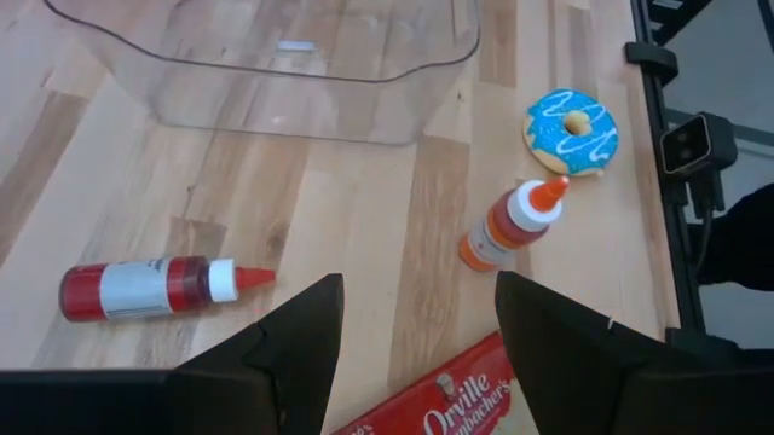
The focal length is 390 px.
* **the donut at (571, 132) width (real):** 8cm
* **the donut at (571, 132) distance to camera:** 35cm
